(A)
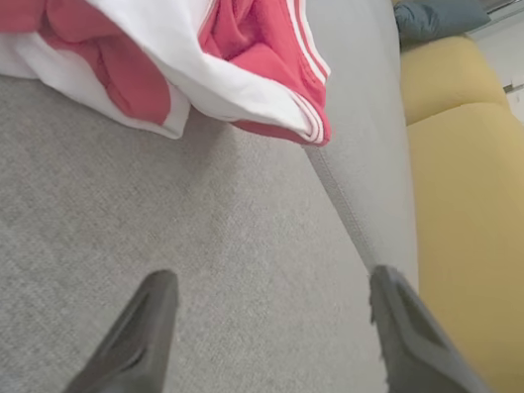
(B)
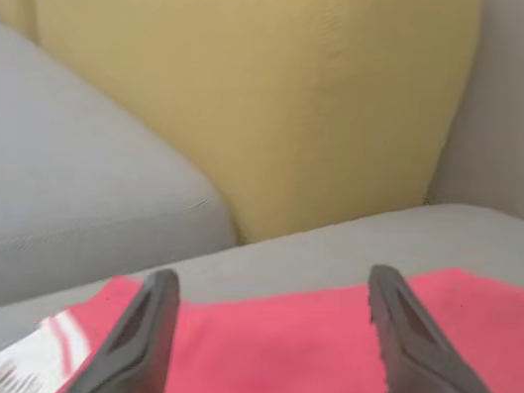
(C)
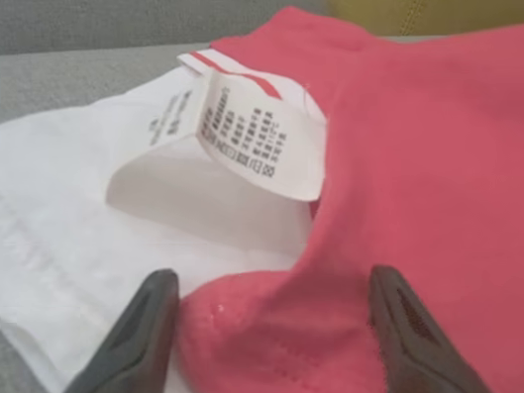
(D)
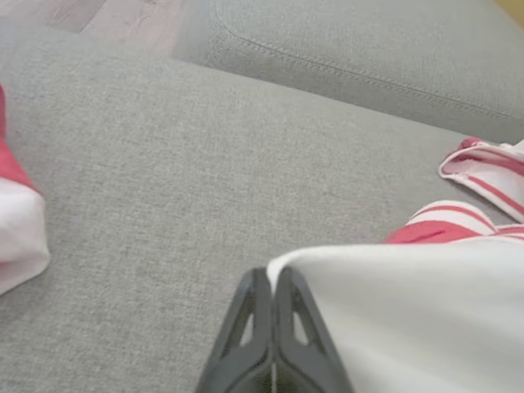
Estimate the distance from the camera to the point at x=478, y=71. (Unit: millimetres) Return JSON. {"result_mm": 569}
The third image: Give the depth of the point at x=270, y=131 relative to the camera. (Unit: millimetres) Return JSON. {"result_mm": 119}
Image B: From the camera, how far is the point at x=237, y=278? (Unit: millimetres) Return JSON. {"result_mm": 377}
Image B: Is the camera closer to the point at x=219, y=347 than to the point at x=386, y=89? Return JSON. {"result": true}
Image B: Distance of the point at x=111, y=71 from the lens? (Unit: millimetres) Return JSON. {"result_mm": 963}
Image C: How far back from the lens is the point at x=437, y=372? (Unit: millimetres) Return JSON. {"result_mm": 75}
